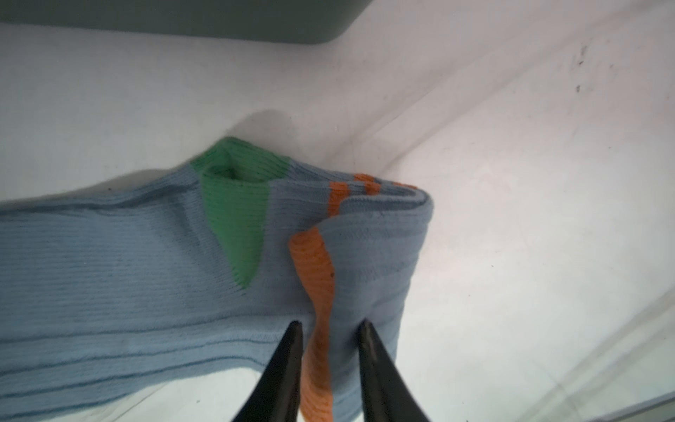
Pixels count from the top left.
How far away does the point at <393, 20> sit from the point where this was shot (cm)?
The camera is separated from the point at <393, 20> by 10 centimeters.
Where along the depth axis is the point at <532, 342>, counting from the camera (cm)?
The range from the camera to the point at <532, 342> is 18 centimeters.
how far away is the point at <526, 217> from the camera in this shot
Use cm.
The point at <526, 217> has a depth from the camera of 15 centimeters.
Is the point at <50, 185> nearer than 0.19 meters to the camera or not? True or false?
True
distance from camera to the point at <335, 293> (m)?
The camera sees the point at <335, 293> at a depth of 0.08 meters.
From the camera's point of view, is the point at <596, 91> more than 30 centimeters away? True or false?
False
